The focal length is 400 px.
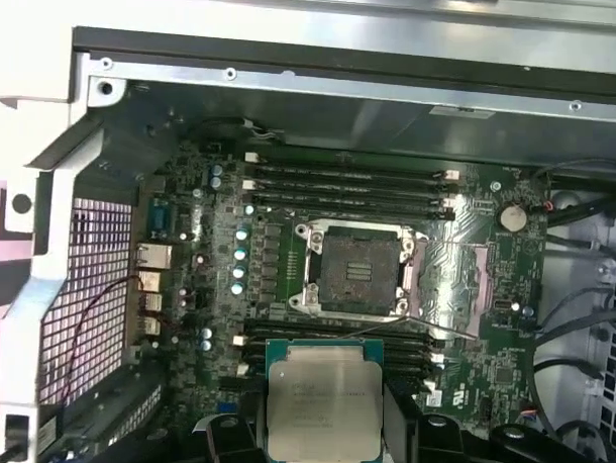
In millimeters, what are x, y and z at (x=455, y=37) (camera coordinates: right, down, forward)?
(120, -157, 328)

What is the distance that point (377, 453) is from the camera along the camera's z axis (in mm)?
150

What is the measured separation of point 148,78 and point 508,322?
0.29m

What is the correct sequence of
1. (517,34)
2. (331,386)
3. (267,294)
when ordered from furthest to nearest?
(517,34), (267,294), (331,386)

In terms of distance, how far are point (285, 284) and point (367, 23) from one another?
22.0cm

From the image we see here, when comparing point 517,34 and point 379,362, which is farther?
point 517,34

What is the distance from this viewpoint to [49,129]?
16.0cm

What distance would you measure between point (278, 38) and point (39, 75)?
210mm

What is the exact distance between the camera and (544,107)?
161 mm

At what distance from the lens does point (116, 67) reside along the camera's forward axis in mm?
159

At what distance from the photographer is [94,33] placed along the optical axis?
15.7 centimetres

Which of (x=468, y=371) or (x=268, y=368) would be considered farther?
(x=468, y=371)

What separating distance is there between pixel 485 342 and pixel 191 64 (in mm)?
286

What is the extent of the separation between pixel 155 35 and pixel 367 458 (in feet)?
0.60

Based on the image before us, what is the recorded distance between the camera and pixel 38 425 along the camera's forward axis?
0.16 metres

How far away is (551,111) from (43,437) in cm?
25.1

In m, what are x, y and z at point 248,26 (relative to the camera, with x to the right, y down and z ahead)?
(-0.048, -0.166, 0.325)

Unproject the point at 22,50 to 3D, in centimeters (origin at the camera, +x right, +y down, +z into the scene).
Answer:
(-11.4, -7.2, 15.7)

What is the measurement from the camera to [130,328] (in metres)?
0.28

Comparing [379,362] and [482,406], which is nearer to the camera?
[379,362]

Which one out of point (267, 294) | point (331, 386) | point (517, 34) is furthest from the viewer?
point (517, 34)

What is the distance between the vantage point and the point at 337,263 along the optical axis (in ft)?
1.01

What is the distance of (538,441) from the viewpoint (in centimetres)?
10.2
